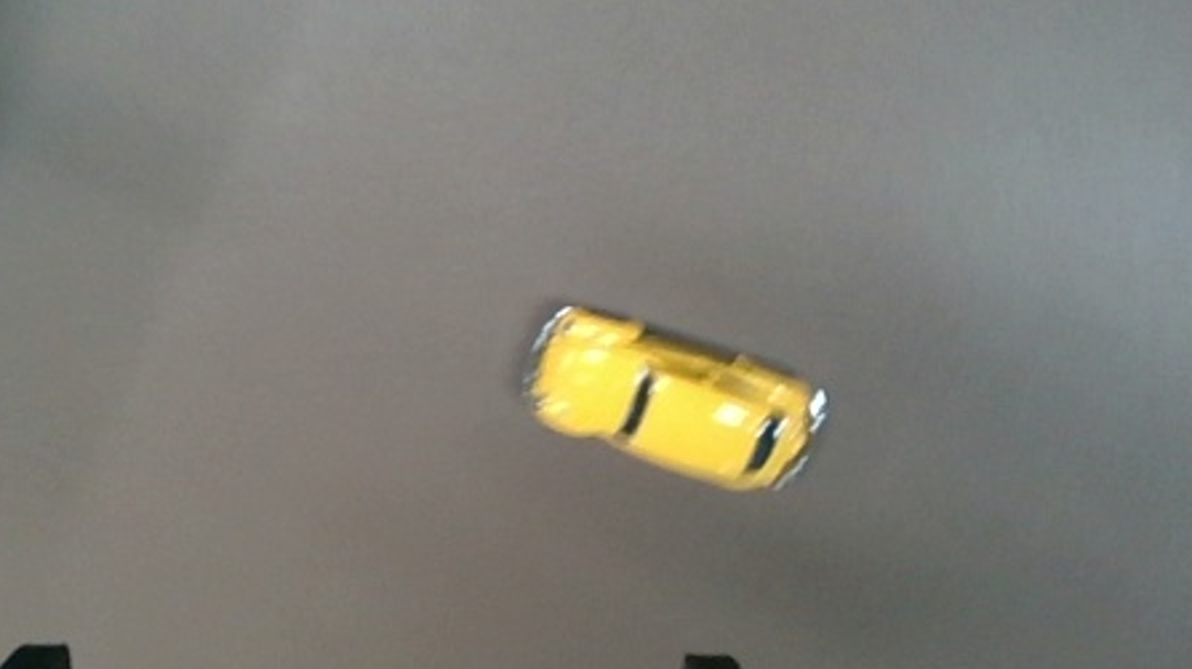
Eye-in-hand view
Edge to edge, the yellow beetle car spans 5.1 centimetres.
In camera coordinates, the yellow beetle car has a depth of 39.4 centimetres.
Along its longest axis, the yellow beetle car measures 11.7 centimetres.
